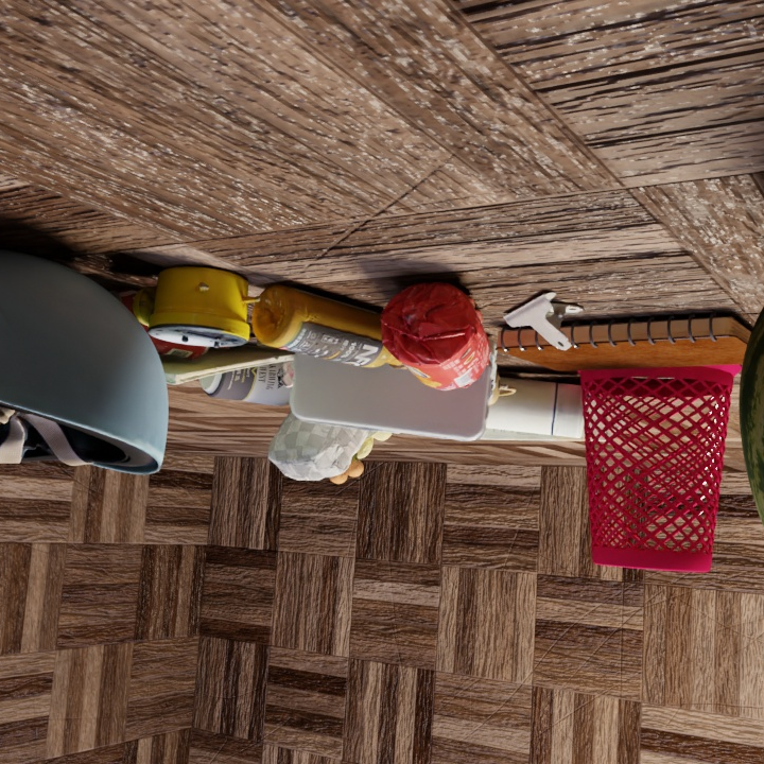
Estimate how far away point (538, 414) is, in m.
1.272
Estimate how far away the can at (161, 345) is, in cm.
89.3
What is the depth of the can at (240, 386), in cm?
115.6
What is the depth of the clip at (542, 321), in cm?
83.8
